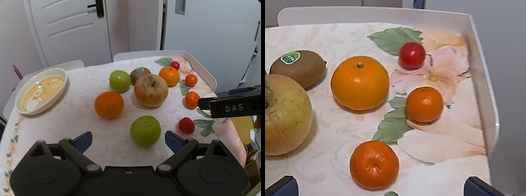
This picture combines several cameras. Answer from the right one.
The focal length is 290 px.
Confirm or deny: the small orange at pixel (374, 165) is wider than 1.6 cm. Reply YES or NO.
YES.

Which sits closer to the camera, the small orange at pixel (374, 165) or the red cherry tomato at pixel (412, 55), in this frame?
The small orange.

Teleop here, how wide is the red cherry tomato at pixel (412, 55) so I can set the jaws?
3.2 cm.

